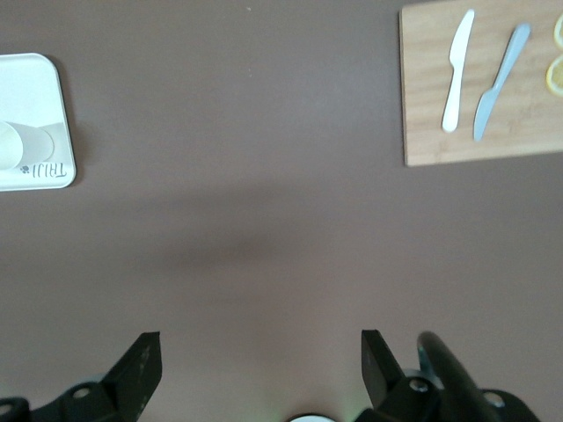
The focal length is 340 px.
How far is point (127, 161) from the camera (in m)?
0.586
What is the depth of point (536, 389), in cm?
64.3
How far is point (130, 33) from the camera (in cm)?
54.3
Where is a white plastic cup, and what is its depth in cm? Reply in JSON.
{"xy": [26, 145], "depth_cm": 51.7}
